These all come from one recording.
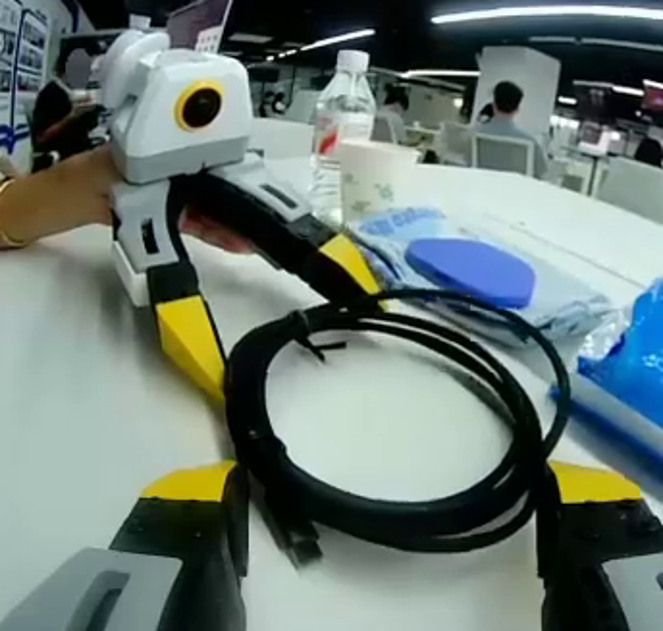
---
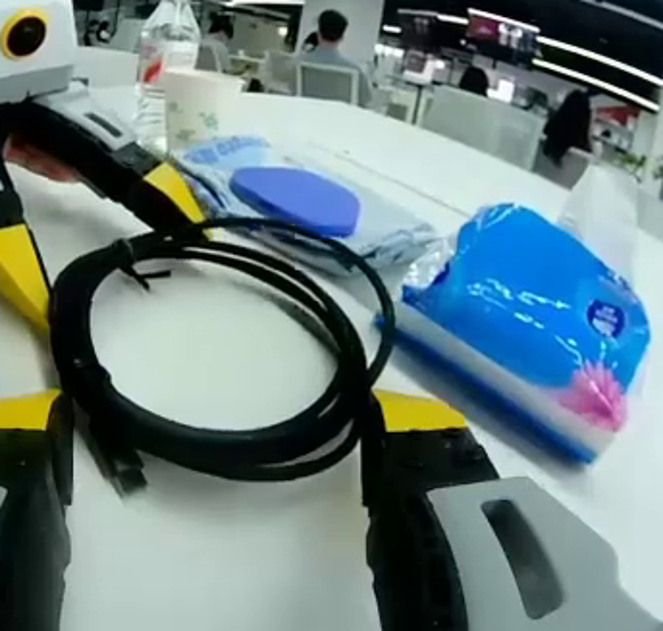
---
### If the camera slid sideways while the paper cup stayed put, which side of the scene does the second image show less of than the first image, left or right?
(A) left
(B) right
A

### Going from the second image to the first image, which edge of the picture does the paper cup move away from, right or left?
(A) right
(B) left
B

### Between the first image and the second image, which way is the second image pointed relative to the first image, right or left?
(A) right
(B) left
A

